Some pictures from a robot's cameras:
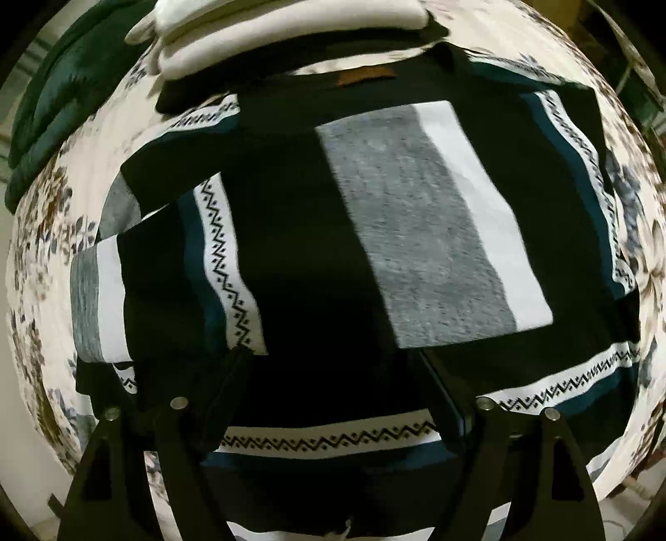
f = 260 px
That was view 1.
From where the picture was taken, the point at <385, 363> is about 13.2 cm away.
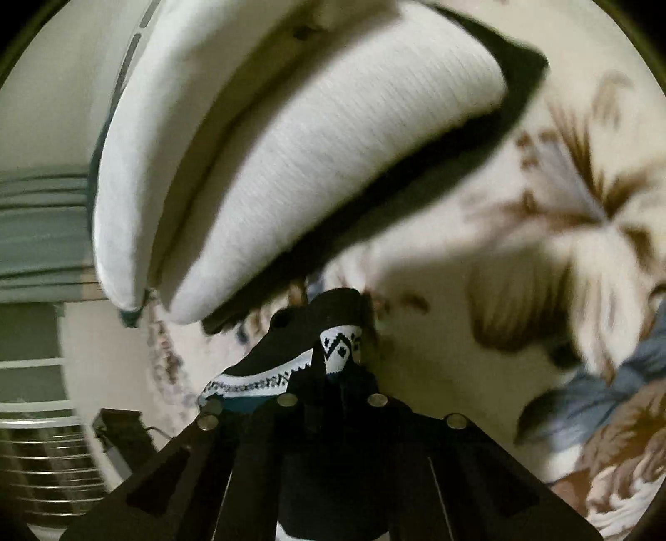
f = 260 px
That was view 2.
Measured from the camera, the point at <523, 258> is 7.5 cm away.
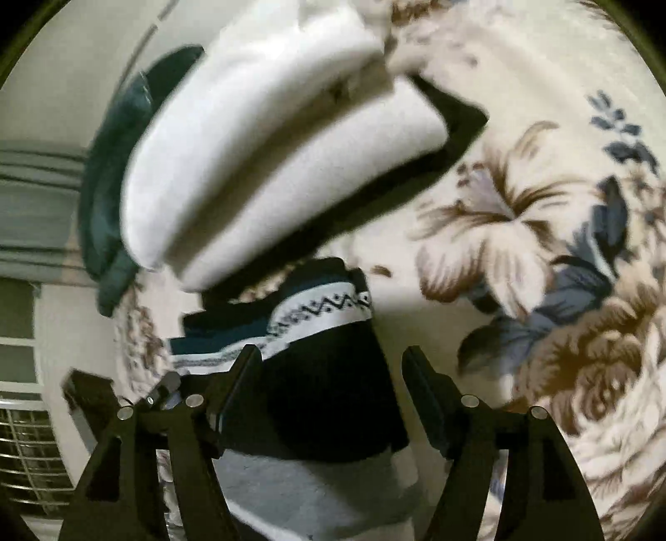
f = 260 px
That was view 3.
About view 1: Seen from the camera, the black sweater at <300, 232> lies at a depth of 14.6 cm.
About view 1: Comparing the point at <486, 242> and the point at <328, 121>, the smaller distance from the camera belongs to the point at <486, 242>.
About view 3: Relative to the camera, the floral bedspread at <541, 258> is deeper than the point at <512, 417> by 5.2 cm.
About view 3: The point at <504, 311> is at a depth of 12.7 cm.
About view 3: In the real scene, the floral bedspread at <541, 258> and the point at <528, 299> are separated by 2.6 cm, point to point.
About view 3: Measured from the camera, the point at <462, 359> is 13.9 cm away.
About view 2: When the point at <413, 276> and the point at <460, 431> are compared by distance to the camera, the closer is the point at <460, 431>.
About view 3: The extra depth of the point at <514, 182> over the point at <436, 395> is 4.7 cm.
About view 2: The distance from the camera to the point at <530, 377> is 7.1 cm.
